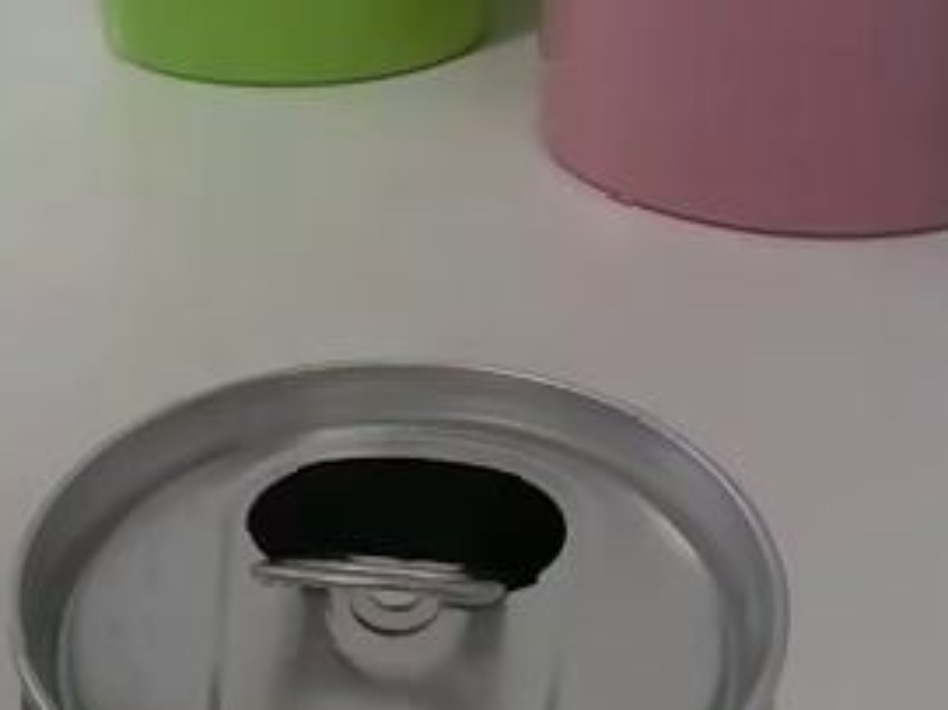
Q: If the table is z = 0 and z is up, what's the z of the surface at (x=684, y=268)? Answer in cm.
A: Its height is 0.0 cm.
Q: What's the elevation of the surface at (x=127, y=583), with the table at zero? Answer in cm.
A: It's 10.0 cm up.
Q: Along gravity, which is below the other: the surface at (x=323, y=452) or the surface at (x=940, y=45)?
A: The surface at (x=940, y=45) is lower.
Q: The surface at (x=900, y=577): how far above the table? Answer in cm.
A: Its height is 0.0 cm.
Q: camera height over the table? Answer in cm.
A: The camera is at 16.2 cm.
